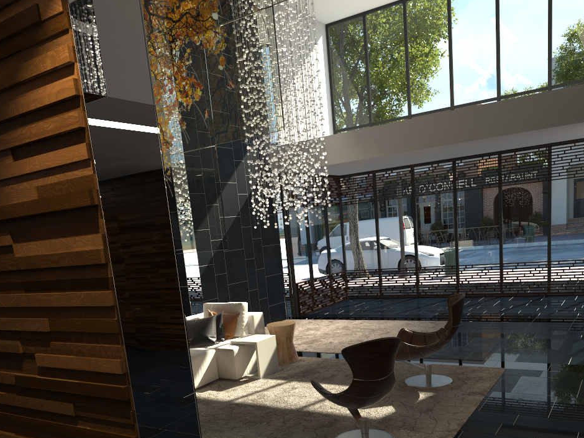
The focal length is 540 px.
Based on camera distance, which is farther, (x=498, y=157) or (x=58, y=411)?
(x=498, y=157)

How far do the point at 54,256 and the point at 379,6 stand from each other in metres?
11.3

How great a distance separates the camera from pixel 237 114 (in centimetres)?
300

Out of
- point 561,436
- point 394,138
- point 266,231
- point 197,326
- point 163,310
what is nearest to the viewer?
point 163,310

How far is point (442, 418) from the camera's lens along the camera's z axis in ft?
14.4

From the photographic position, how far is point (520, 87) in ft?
34.9

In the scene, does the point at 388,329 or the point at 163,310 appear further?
the point at 388,329

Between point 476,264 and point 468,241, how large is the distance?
1.63ft

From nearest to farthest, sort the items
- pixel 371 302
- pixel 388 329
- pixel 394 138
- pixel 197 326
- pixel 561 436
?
pixel 561 436, pixel 197 326, pixel 388 329, pixel 394 138, pixel 371 302

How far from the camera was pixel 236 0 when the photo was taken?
2974 millimetres

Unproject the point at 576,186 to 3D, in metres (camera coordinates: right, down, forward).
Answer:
(5.16, -0.56, 10.11)

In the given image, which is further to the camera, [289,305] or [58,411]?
[289,305]

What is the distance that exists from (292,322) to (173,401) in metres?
5.20

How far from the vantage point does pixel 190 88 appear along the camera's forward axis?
3.16 meters

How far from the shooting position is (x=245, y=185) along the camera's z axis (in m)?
9.71

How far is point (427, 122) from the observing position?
9.19 meters

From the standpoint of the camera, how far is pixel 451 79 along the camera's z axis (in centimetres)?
1128

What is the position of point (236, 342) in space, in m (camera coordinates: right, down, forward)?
(-0.68, 1.48, 6.37)

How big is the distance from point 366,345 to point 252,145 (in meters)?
6.80

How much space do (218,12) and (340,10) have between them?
9627 millimetres

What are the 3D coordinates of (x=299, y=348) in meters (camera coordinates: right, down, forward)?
(0.11, 1.87, 7.66)

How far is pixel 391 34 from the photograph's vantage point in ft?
39.2

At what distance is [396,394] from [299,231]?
20.3 feet
